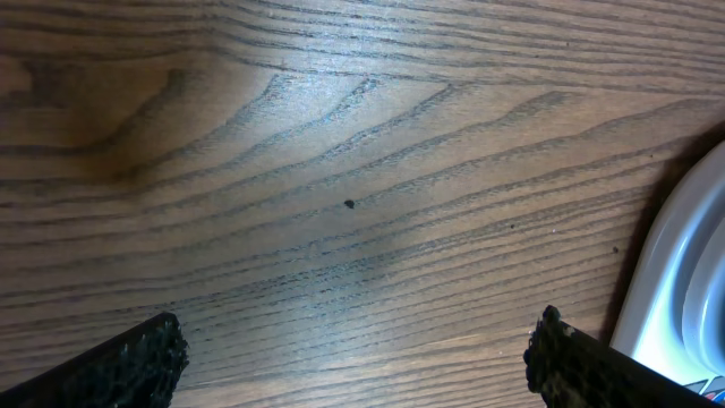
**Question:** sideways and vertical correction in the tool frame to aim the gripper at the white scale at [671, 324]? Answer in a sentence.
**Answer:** Go 0.169 metres to the right and 0.075 metres down.

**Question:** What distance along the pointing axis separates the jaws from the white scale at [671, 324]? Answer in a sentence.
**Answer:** The white scale at [671, 324] is 0.081 metres ahead.

